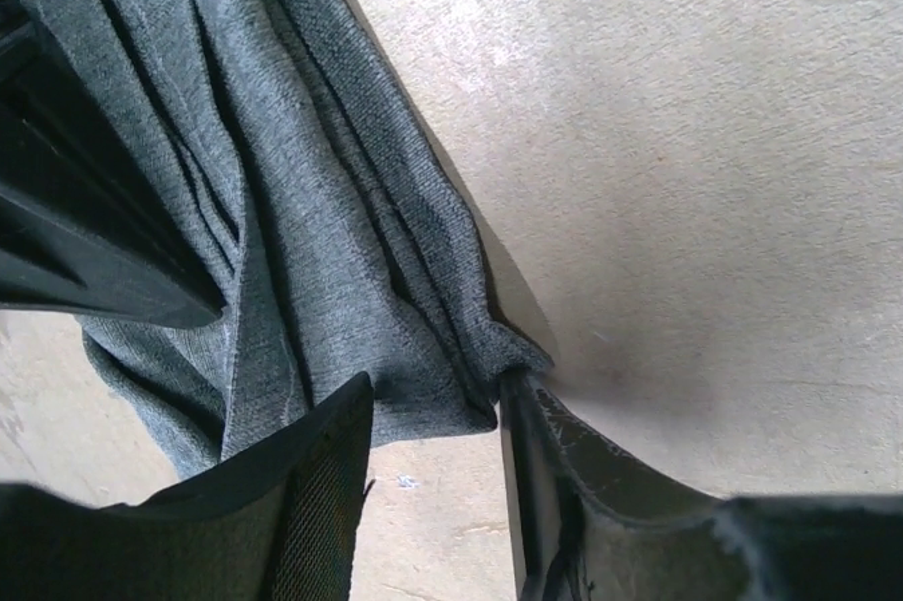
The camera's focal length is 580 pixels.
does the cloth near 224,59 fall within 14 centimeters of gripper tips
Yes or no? Yes.
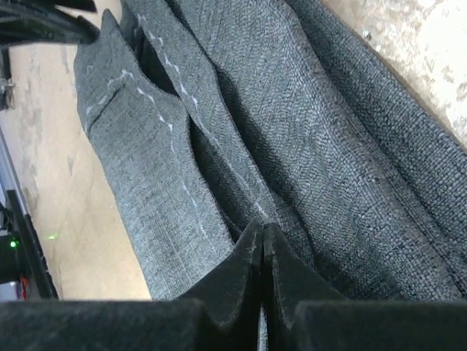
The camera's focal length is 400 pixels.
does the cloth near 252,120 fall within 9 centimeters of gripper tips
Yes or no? Yes.
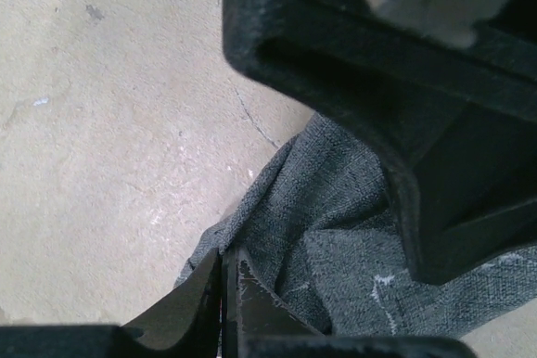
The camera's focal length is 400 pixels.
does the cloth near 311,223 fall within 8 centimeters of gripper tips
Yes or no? Yes.
